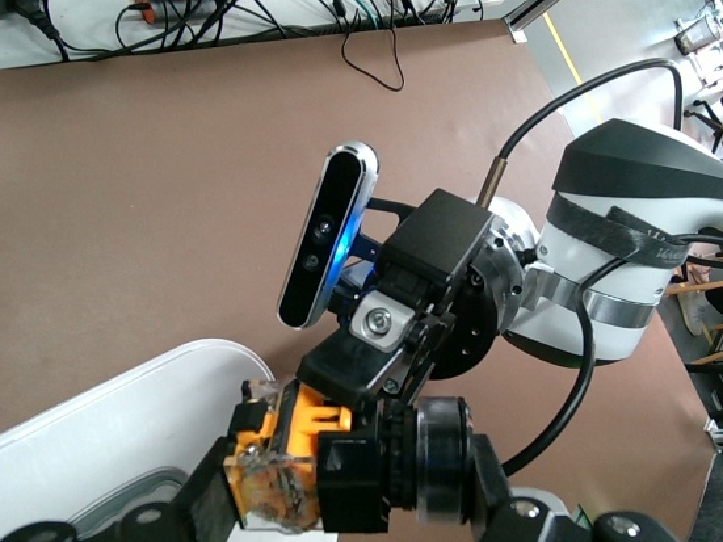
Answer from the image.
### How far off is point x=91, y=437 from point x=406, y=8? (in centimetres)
95.0 cm

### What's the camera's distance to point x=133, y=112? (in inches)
25.0 in

